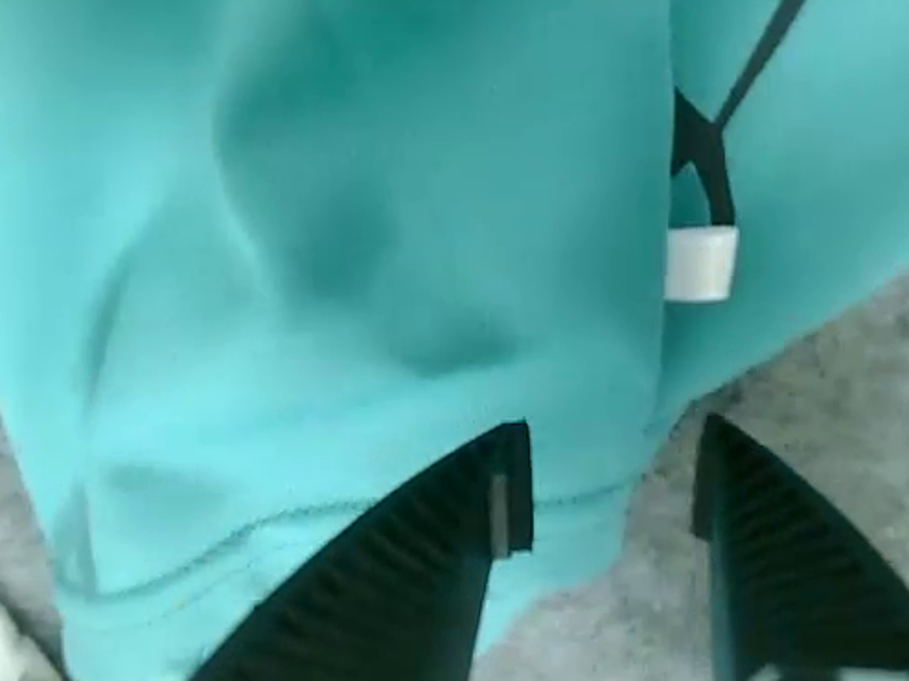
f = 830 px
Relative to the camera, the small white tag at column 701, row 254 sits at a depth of 0.148 metres.
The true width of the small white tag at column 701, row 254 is 0.012 metres.
